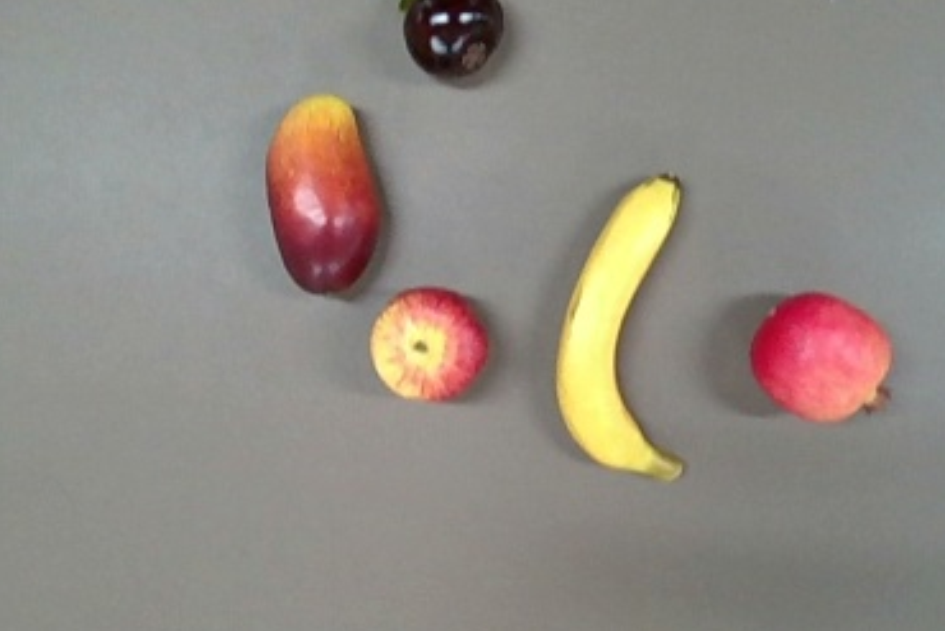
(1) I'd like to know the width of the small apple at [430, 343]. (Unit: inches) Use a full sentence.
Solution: Edge to edge, the small apple at [430, 343] spans 2.8 in.
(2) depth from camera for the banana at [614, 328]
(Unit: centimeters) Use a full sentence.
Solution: The depth of the banana at [614, 328] is 61.0 cm.
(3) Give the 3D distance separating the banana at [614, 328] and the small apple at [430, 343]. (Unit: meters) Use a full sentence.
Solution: The estimated distance from the small apple at [430, 343] to the banana at [614, 328] is 0.114 m.
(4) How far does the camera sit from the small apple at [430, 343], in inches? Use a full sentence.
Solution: The small apple at [430, 343] lies at roughly 23.3 in from the camera.
